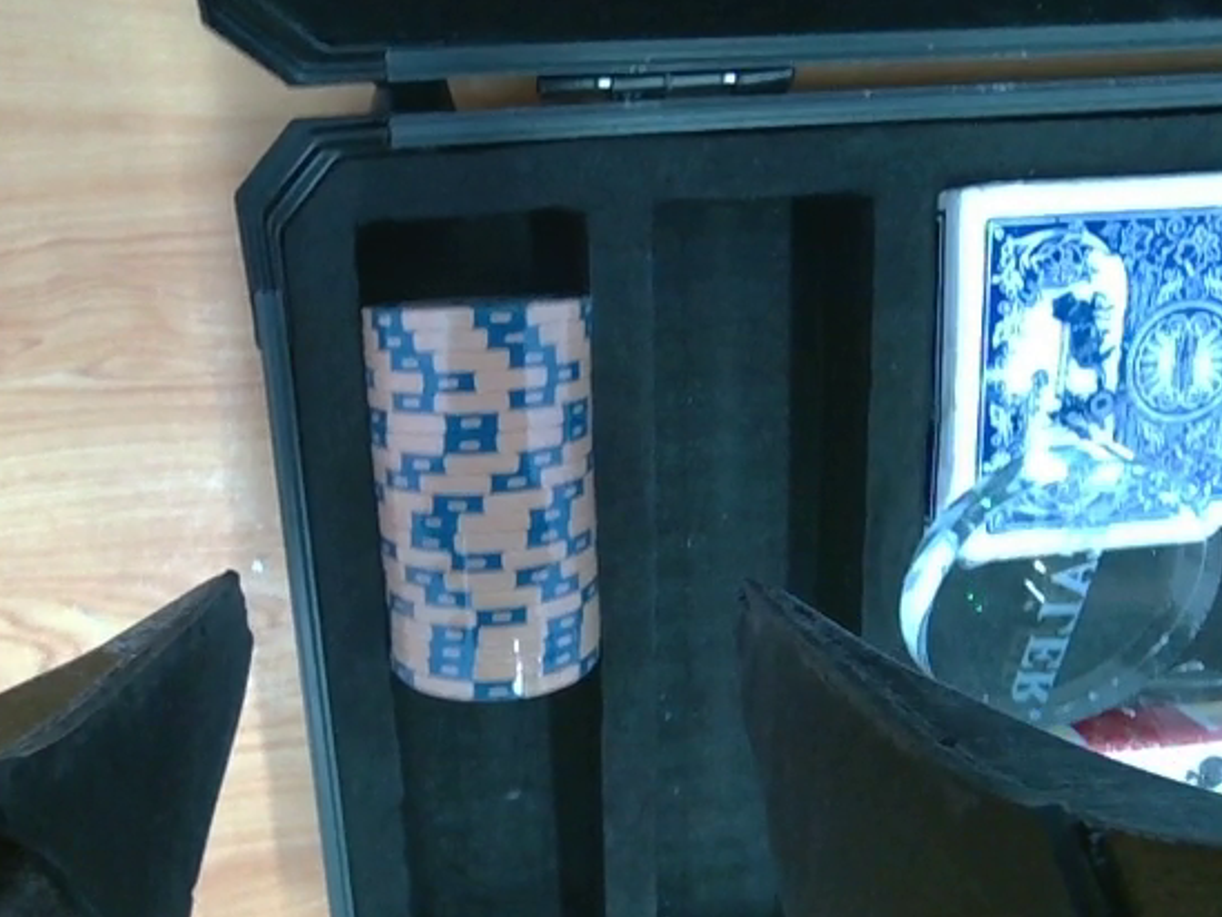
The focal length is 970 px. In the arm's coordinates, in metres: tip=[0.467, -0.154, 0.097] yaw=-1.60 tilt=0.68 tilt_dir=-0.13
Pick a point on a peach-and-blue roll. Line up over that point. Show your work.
Peach-and-blue roll: at (479, 501)
Spot straight below the gripper: (485, 574)
Gap right in the image ≈ 0.000 m
Gap up in the image ≈ 0.013 m
Image right, in the arm's axes = (cos(yaw), sin(yaw)) = (cos(-1.60), sin(-1.60)) = (-0.029, -1.000)
Image up, in the arm's axes = (-sin(yaw), cos(yaw)) = (1.000, -0.029)
Move = gap right · image right + gap up · image up = 0.000 · (-0.029, -1.000) + 0.013 · (1.000, -0.029) = (0.013, 0.000) m
Goal = tip + move = (0.467, -0.154) + (0.013, 0.000) = (0.480, -0.154) m
Distance to move = √(0.013² + 0.000²) = 0.013 m
Lined up to begin with (within 0.02 m)? 0.013 < 0.02, so yes
